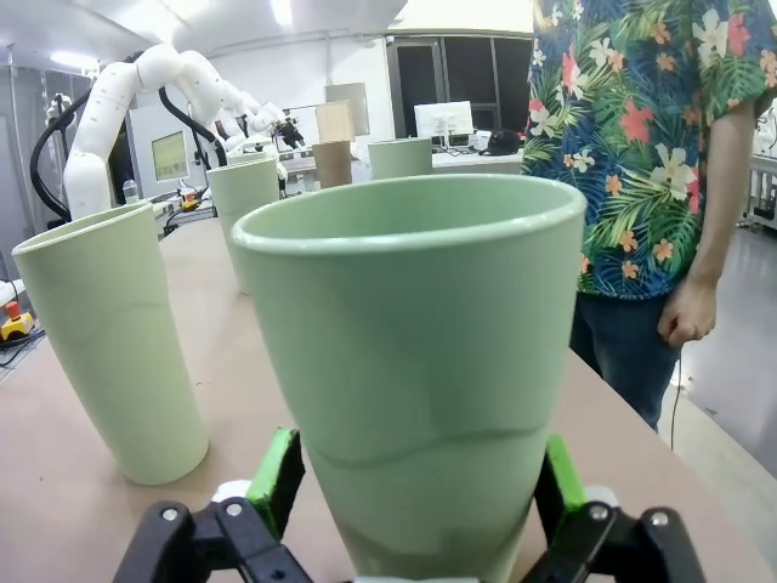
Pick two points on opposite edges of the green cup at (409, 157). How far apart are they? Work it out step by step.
Actual span ≈ 8.0 cm
Endpoints: (370, 161), (431, 155)
Apparent span = √((431 - 370)² + (161 - 155)²) = 61 px
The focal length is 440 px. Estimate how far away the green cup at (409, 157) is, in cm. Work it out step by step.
Depth = focal length × actual span / apparent span = 440 × 8.0 / 61 = 57.7 cm
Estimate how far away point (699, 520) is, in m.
0.161
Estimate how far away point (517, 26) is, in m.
5.393
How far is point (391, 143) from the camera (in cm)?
53.3
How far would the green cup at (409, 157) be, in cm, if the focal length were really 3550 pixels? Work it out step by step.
Depth = focal length × actual span / apparent span = 3550 × 8.0 / 61 = 465.6 cm
